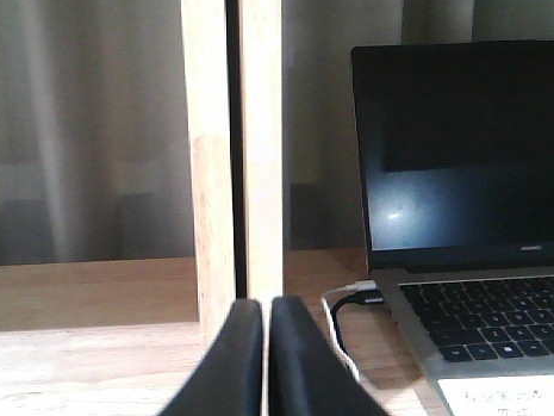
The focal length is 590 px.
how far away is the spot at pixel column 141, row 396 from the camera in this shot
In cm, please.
about 40.2 cm
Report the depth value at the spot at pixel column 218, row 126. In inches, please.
about 9.9 in
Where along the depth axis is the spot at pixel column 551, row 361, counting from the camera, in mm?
about 416 mm
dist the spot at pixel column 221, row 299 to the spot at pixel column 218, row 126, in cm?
about 8.7 cm
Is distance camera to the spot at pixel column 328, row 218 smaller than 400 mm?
nope
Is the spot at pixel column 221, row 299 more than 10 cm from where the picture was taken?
yep
